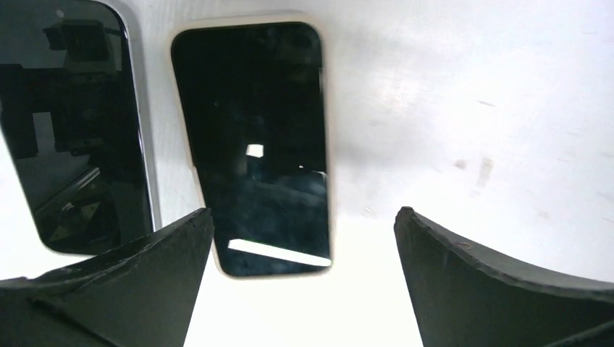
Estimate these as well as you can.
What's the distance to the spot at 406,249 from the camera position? 0.133 meters.
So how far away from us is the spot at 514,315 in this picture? 0.066 meters.
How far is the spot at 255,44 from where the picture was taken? 0.143 meters.
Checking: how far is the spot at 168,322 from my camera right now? 0.100 meters.
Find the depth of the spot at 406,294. 0.229 meters.
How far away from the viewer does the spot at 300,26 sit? 0.140 meters.
